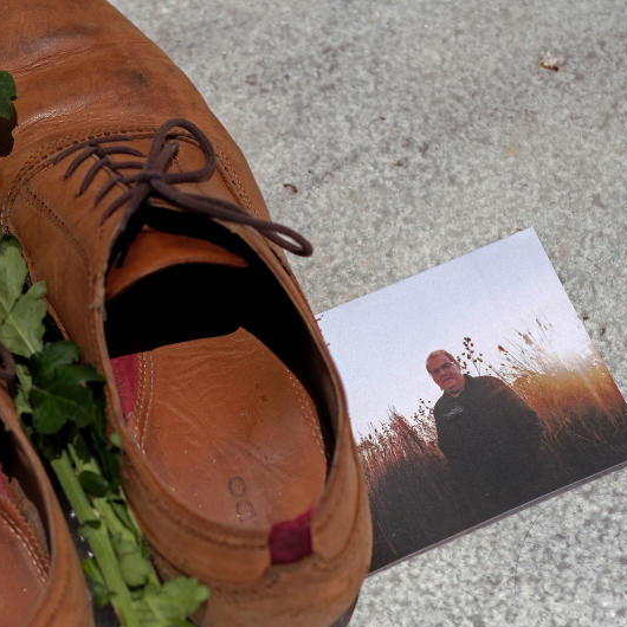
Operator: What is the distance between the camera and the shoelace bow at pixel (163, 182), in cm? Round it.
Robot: 46
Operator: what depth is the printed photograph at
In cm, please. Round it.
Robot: 52
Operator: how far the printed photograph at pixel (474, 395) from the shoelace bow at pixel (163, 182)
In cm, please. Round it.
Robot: 14
